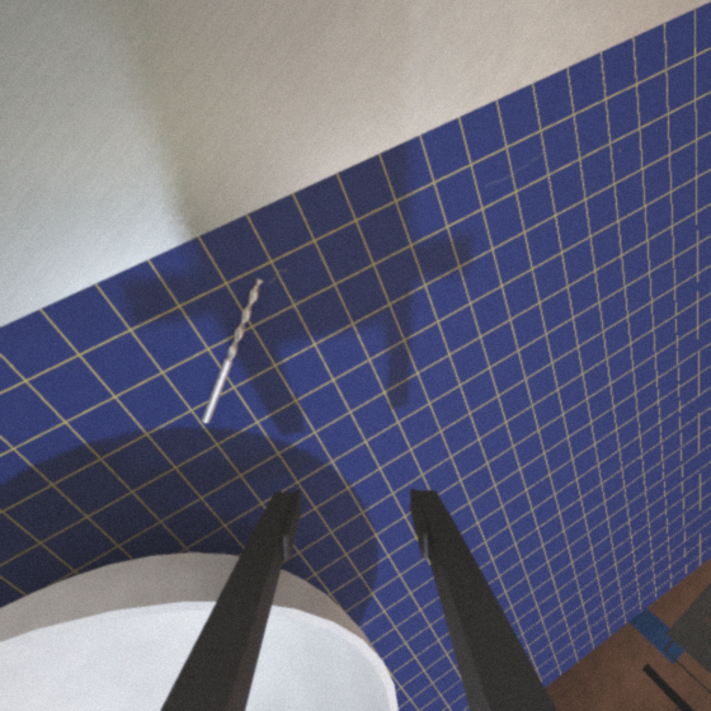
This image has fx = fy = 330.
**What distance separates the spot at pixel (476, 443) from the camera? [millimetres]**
Roughly 178 mm.

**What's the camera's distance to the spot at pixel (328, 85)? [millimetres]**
Roughly 113 mm.

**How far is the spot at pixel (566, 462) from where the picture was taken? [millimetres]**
Roughly 205 mm.

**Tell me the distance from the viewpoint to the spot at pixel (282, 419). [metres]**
Roughly 0.141 m.

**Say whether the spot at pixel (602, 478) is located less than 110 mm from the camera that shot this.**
No.

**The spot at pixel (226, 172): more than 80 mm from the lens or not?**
Yes.

